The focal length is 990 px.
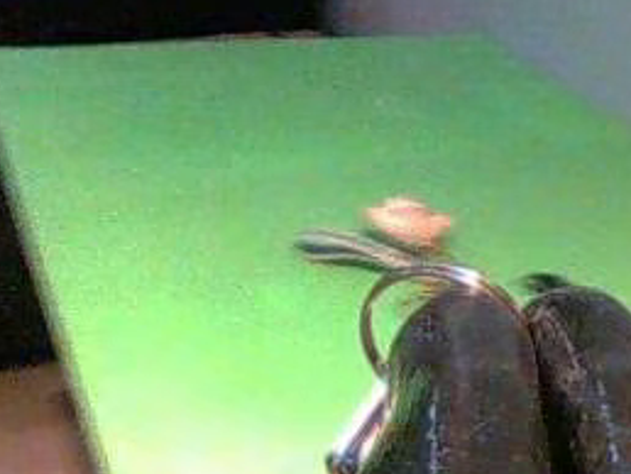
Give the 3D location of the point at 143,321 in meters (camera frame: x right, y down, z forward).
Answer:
(-0.081, 0.041, 0.488)

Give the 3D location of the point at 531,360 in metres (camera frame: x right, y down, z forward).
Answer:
(0.018, 0.010, 0.080)

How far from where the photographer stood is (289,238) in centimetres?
56.1

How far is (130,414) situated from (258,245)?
0.147m

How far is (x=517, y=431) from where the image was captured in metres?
0.069

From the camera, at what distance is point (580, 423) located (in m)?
0.071

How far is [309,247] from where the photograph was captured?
0.547m

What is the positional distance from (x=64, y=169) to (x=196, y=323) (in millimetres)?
180

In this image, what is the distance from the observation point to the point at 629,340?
7.9cm

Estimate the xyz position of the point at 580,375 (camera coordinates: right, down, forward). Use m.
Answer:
(0.021, 0.011, 0.075)

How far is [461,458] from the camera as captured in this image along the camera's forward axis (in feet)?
0.215

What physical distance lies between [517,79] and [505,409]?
770 millimetres

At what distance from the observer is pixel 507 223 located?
1.932 feet

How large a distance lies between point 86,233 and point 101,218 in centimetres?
1.7

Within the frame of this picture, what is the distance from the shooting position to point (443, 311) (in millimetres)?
87

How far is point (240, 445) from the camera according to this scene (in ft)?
1.369
